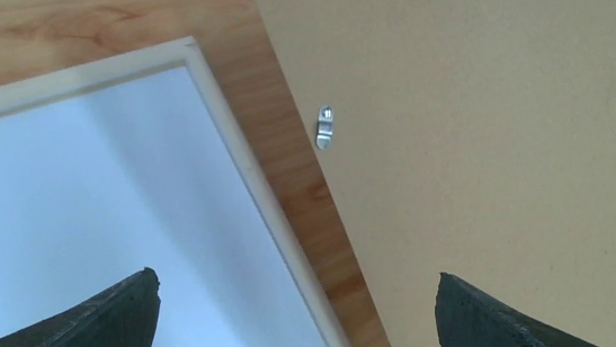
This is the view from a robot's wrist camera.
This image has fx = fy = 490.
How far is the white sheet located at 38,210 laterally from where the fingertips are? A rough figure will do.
Left 194 millimetres.

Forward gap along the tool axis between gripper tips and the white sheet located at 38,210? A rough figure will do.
About 156 millimetres.

